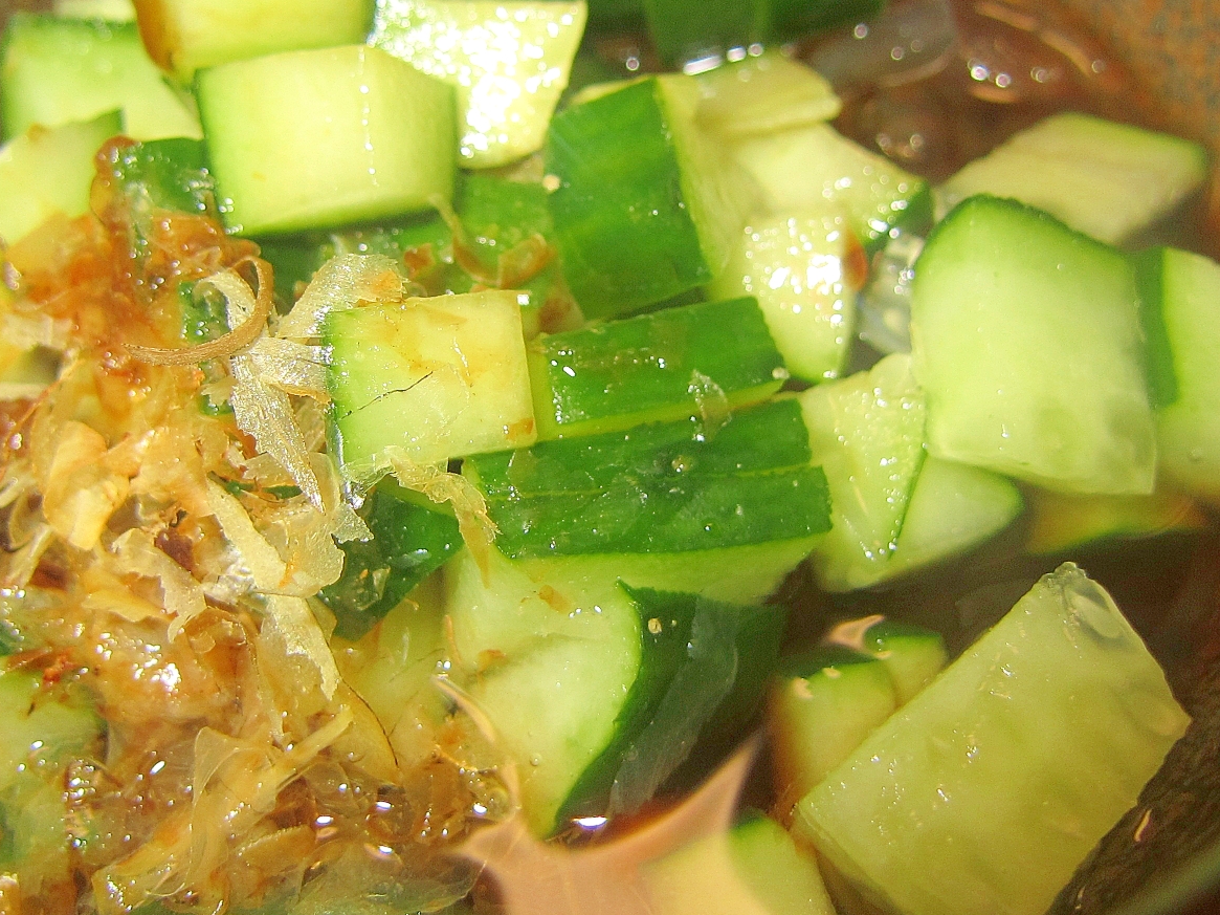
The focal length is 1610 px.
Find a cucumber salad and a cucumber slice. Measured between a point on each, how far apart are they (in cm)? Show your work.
Cucumber salad: at (491, 478), depth ≈ 8.3 cm
Cucumber slice: at (998, 774), depth ≈ 8.0 cm
Gap in the image plane ≈ 2.9 cm
Depth gap = 8.3 − 8.0 = 0.3 cm
Total distance = √(gap in the image plane² + depth gap²) = √(2.9² + 0.3²) = 2.9 cm
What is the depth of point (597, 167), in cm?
9.3
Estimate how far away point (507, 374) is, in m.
0.085
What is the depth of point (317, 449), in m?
0.085
